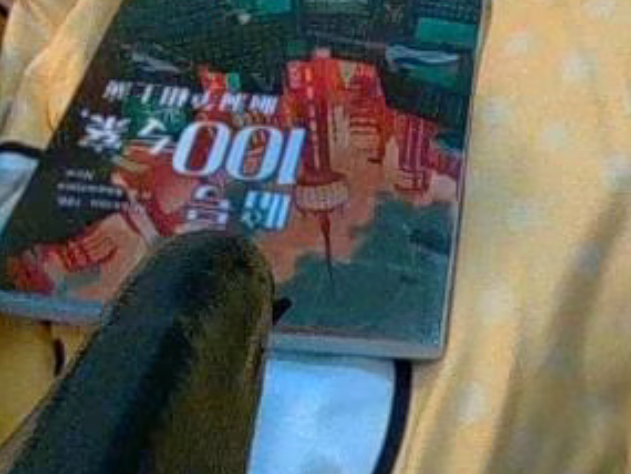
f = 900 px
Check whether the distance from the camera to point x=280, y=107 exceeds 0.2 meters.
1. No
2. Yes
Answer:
2. Yes
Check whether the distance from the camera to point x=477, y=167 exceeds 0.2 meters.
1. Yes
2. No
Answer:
1. Yes
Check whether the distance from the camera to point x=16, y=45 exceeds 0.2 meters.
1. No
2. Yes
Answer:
2. Yes
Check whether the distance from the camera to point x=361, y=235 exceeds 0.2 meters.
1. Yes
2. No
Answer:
1. Yes
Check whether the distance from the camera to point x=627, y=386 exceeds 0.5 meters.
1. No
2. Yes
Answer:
1. No
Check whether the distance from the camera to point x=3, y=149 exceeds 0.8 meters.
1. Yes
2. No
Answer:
2. No
